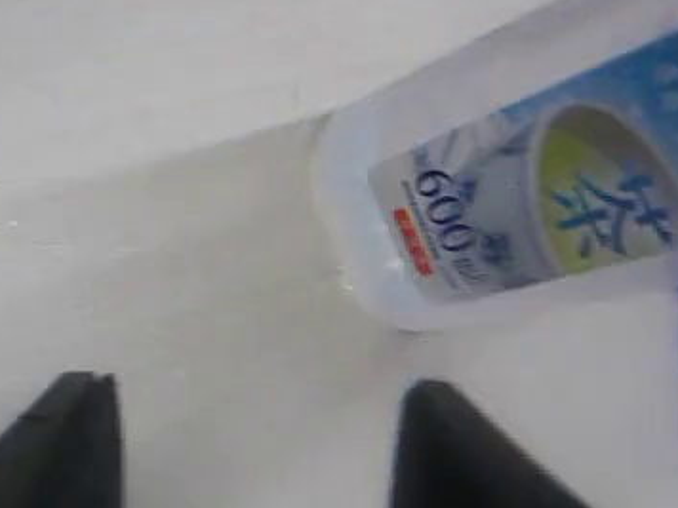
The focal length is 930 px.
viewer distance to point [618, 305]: 0.33 metres
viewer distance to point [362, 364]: 0.24 metres
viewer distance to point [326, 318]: 0.23 metres
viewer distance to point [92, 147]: 0.20 metres
